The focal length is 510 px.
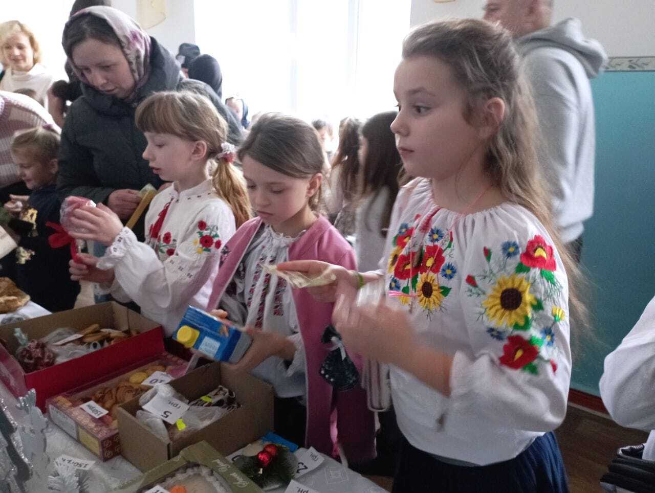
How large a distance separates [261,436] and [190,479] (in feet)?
0.74

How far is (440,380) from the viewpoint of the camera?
77 cm

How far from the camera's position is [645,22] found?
2.22 metres

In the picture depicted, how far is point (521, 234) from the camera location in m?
0.81

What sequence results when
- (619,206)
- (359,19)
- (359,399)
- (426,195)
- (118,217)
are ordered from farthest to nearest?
(359,19), (619,206), (118,217), (359,399), (426,195)

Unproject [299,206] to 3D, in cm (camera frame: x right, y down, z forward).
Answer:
(-7, -11, 136)

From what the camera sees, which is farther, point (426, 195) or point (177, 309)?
point (177, 309)

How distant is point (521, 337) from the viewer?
0.75 meters

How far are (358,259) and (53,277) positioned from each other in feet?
4.64

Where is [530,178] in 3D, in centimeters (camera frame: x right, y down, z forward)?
(37, -12, 92)

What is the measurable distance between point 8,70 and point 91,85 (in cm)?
237

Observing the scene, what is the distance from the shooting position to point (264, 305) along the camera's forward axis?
53.6 inches

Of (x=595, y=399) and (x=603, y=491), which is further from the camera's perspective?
(x=595, y=399)

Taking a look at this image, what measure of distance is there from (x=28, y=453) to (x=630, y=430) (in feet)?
8.71

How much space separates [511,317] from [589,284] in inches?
76.1

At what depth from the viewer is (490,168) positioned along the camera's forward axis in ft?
2.99

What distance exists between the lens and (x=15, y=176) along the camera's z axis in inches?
97.4

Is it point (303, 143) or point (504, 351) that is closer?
point (504, 351)

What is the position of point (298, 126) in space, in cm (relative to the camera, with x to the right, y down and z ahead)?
(-8, -33, 138)

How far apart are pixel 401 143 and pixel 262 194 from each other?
0.53 meters

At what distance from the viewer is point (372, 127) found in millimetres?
1879

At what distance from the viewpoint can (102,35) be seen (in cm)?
169

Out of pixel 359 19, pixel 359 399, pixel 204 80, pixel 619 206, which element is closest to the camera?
pixel 359 399
